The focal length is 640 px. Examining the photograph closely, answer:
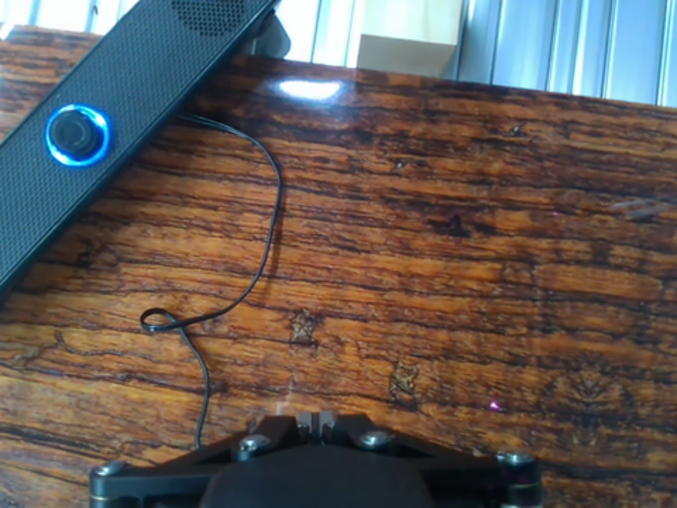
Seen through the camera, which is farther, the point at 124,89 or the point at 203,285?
the point at 203,285

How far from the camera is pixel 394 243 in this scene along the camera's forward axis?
437 mm

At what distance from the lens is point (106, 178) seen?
381mm

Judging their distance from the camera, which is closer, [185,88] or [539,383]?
[185,88]

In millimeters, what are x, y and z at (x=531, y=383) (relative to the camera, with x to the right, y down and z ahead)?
(130, 87, 434)

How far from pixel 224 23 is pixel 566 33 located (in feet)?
0.787

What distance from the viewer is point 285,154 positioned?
439mm

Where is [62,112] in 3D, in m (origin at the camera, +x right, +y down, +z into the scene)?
(-0.160, -0.083, 0.369)

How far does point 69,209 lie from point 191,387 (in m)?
0.139

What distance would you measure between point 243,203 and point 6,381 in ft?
0.641

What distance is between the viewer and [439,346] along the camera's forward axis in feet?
1.420

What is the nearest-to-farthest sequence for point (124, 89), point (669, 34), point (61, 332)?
point (124, 89) → point (61, 332) → point (669, 34)

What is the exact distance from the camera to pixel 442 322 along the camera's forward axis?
434 mm

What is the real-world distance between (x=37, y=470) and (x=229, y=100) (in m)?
0.277

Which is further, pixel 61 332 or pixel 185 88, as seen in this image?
pixel 61 332

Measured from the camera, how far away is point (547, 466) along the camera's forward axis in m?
0.430

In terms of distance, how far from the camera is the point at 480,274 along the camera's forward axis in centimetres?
43.7

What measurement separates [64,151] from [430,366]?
267mm

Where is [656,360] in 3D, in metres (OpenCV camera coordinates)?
(0.215, 0.072, 0.438)

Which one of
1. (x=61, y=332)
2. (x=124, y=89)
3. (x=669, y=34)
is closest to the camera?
(x=124, y=89)

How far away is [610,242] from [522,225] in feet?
0.199

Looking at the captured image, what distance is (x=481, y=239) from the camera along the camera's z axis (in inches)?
17.30

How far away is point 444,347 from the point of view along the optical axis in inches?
17.05
